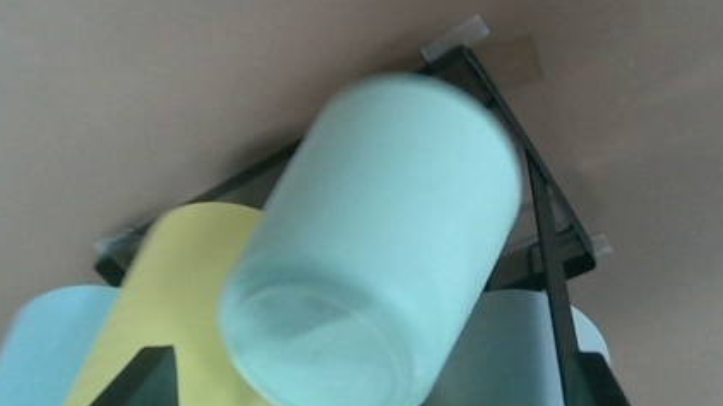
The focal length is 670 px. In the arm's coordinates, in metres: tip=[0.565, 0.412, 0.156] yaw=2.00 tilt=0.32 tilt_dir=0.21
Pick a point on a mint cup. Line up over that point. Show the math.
Mint cup: at (376, 250)
Spot straight below the gripper: (380, 353)
Gap right in the picture ≈ -0.001 m
Gap up in the picture ≈ 0.025 m
Picture right, in the arm's axes = (cos(yaw), sin(yaw)) = (cos(2.00), sin(2.00)) = (-0.416, 0.909)
Picture up, in the arm's axes = (-sin(yaw), cos(yaw)) = (-0.909, -0.416)
Move = gap right × picture right + gap up × picture up = -0.001 × (-0.416, 0.909) + 0.025 × (-0.909, -0.416) = (-0.022, -0.011) m
New position = tip + move = (0.565, 0.412) + (-0.022, -0.011) = (0.543, 0.401) m
Distance to move = √((-0.022)² + (-0.011)²) = 0.025 m
Lined up before moving (within 0.02 m)? 0.025 ≥ 0.02, so no
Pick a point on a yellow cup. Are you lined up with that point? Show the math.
Yellow cup: at (187, 285)
Spot straight below the gripper: (380, 353)
Gap right in the picture ≈ -0.065 m
Gap up in the picture ≈ -0.009 m, ignoring height (the point only appears above the landing spot because of the viewpoint)
Picture right, in the arm's axes = (cos(yaw), sin(yaw)) = (cos(2.00), sin(2.00)) = (-0.416, 0.909)
Picture up, in the arm's axes = (-sin(yaw), cos(yaw)) = (-0.909, -0.416)
Move = gap right × picture right + gap up × picture up = -0.065 × (-0.416, 0.909) + (-0.009) × (-0.909, -0.416) = (0.035, -0.055) m
New position = tip + move = (0.565, 0.412) + (0.035, -0.055) = (0.600, 0.357) m
Distance to move = √(0.035² + (-0.055)²) = 0.065 m
Lined up (within 0.02 m)? 0.065 ≥ 0.02, so no
